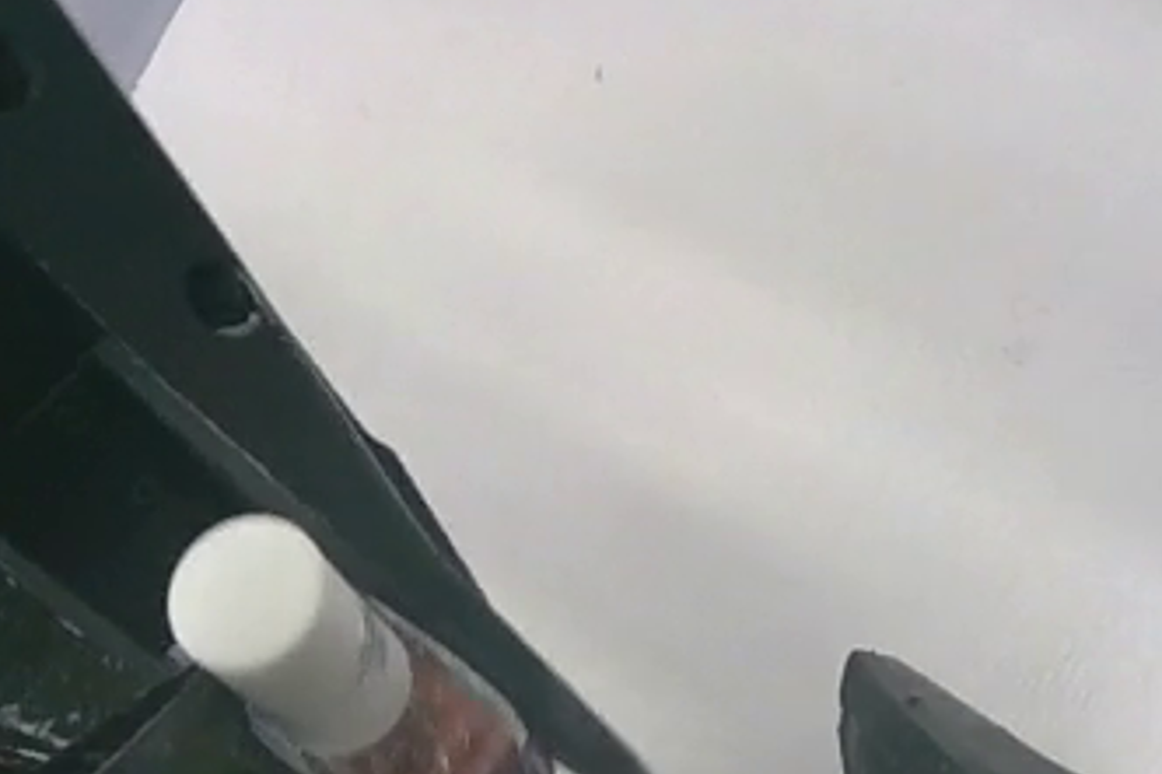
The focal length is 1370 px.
Query: Which is the shorter object by length in real life, the small bottle or the white cap at x=260, y=607?
Result: The white cap.
Query: The small bottle at x=355, y=695 needs to end up where the white cap at x=260, y=607 is; how far left/right, up/down and forward/back should it go by the camera's axes?
Result: Left 0.3 inches, up 0.4 inches and back 0.6 inches.
